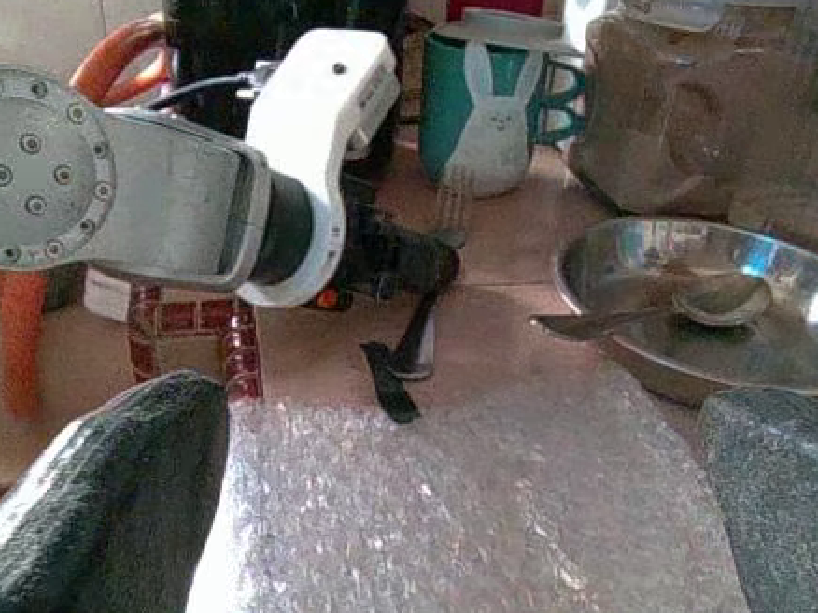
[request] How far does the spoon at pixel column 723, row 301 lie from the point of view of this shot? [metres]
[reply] Around 0.383 metres.
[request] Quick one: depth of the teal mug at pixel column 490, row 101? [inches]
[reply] Maybe 18.5 inches.
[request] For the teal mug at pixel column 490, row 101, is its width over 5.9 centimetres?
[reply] Yep.
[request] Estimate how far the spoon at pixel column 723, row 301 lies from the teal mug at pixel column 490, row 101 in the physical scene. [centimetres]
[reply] Straight line: 19.3 centimetres.
